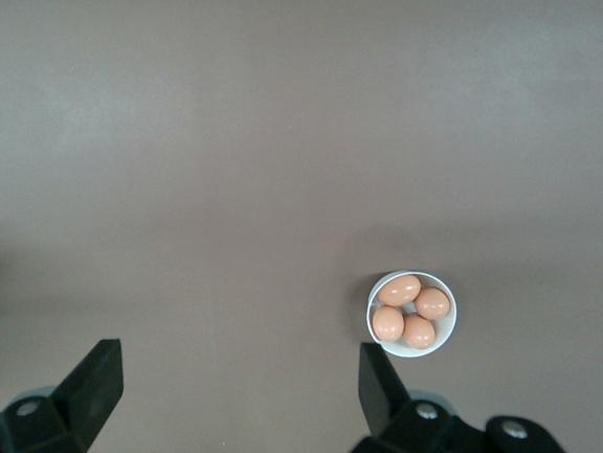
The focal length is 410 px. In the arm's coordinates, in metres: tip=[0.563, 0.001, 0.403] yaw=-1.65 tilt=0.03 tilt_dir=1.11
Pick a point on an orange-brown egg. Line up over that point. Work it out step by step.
Orange-brown egg: at (420, 332)
Spot straight below the gripper: (268, 215)
Gap right in the picture ≈ 0.199 m
Gap up in the picture ≈ -0.153 m
Picture right, in the arm's axes = (cos(yaw), sin(yaw)) = (cos(-1.65), sin(-1.65)) = (-0.079, -0.997)
Picture up, in the arm's axes = (-sin(yaw), cos(yaw)) = (0.997, -0.079)
Move = gap right * picture right + gap up * picture up = 0.199 * (-0.079, -0.997) + (-0.153) * (0.997, -0.079) = (-0.168, -0.186) m
New position = tip + move = (0.563, 0.001) + (-0.168, -0.186) = (0.395, -0.185) m
Length of the move = sqrt((-0.168)^2 + (-0.186)^2) = 0.251 m
Lined up before moving (within 0.02 m)? 0.251 >= 0.02, so no
